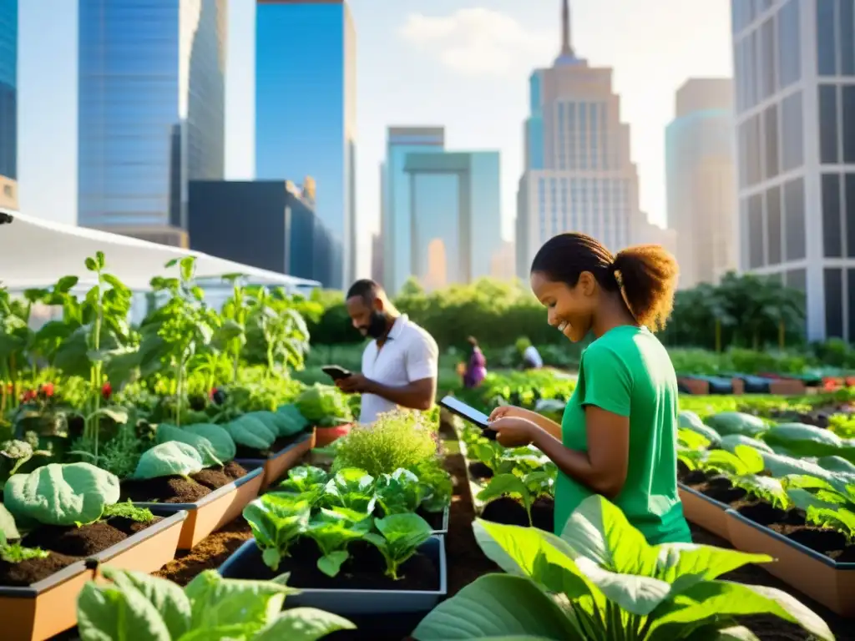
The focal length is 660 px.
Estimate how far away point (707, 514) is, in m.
3.152
